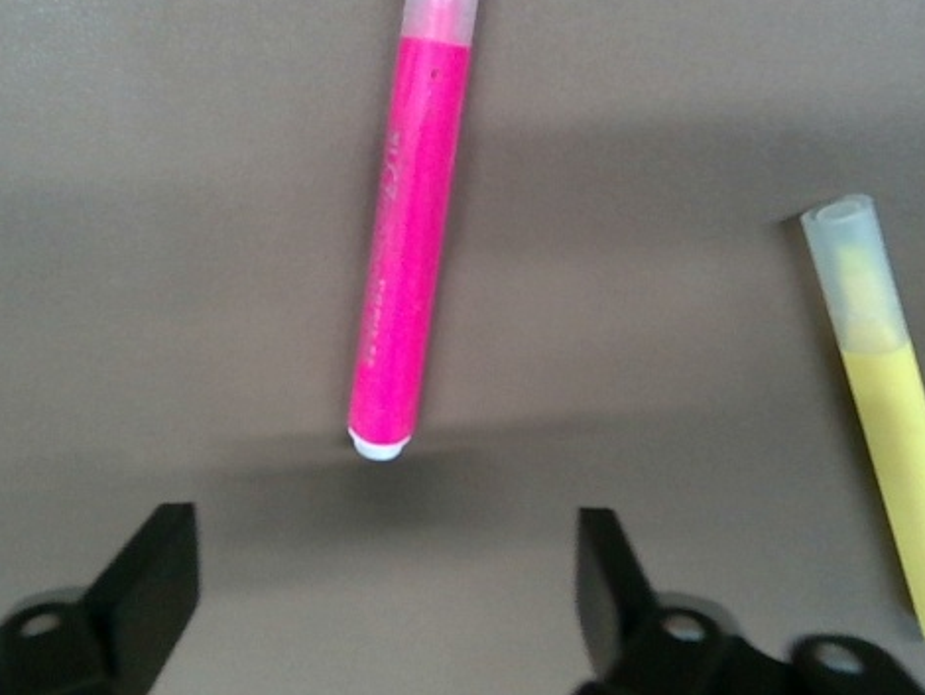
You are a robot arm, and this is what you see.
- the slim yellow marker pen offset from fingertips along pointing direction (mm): 19
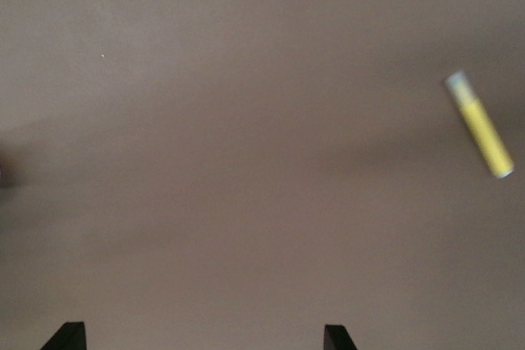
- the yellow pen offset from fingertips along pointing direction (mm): 284
